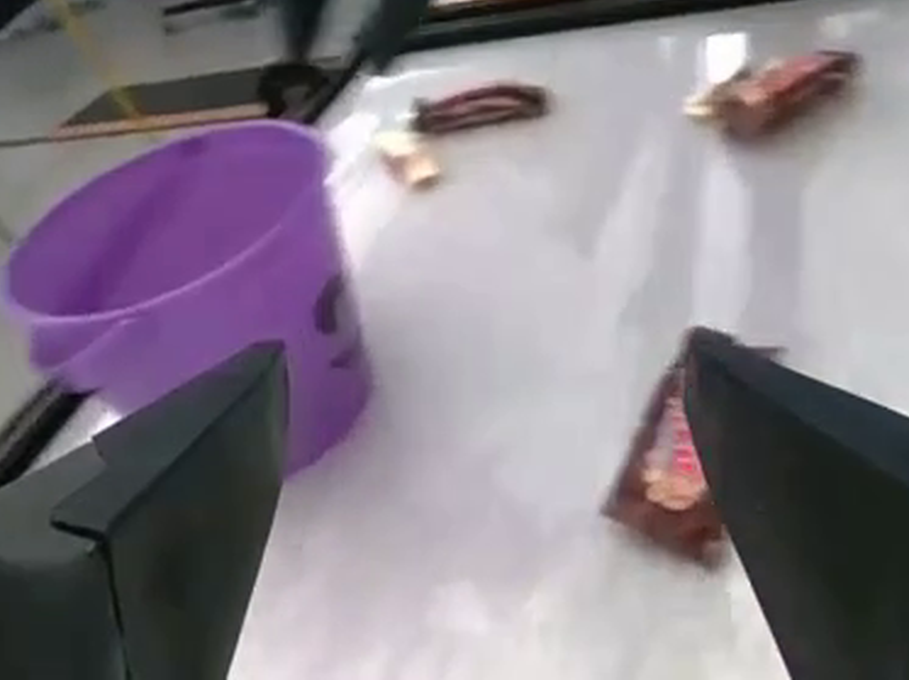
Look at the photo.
fingertips to the purple bucket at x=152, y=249 = 0.322 metres.
